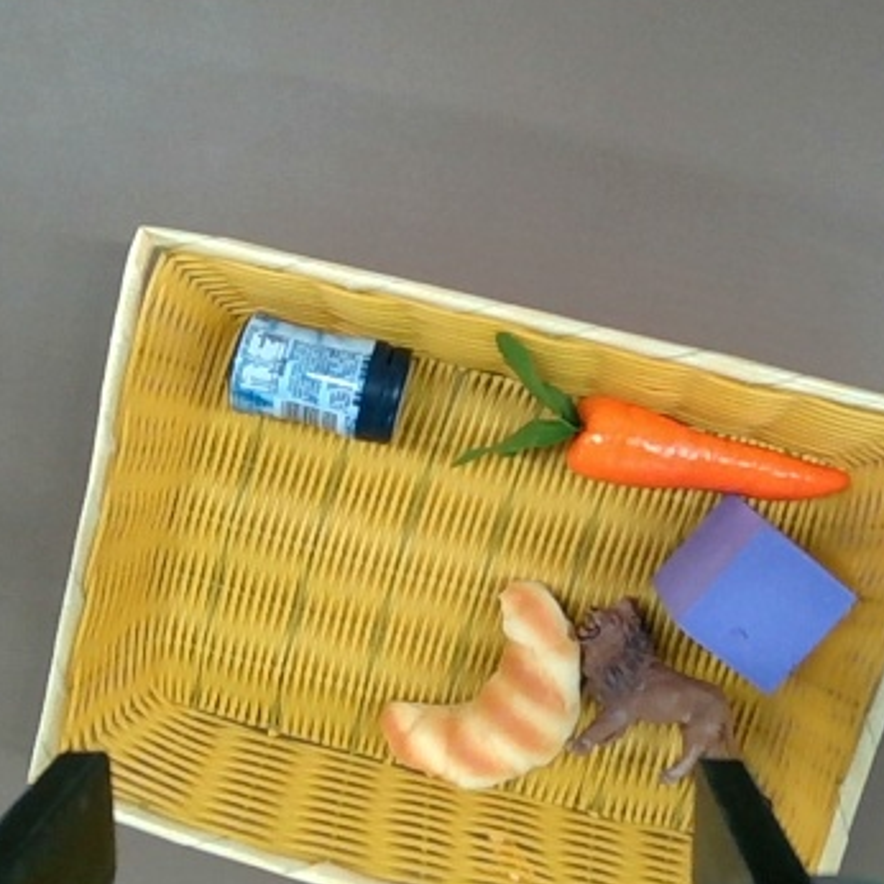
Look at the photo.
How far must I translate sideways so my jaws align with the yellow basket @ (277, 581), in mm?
91 millimetres to the left.
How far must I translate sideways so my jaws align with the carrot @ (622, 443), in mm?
80 millimetres to the right.
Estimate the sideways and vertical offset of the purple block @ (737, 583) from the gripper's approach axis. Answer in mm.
129 millimetres to the right, then 46 millimetres down.
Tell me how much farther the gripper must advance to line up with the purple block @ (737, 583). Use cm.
27.5 centimetres.
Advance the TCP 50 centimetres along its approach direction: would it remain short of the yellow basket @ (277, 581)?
Nope.
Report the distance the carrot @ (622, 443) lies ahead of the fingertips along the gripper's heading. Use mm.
302 millimetres.
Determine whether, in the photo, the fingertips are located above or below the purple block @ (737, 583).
Below.
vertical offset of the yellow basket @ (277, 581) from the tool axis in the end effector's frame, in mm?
65 millimetres down.
